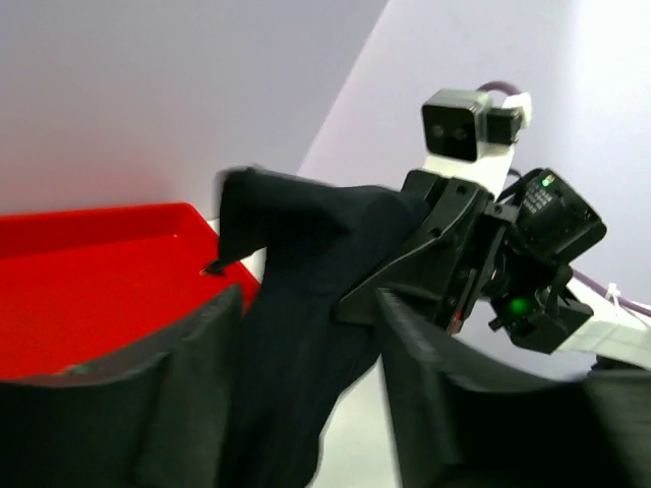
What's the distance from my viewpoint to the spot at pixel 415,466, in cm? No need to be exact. 8 cm
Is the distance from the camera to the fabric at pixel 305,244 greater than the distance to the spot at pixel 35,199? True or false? false
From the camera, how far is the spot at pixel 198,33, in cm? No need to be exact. 61 cm
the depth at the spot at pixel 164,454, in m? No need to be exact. 0.08 m
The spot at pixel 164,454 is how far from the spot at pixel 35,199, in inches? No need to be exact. 27 in
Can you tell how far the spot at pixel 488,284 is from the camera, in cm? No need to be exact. 30 cm
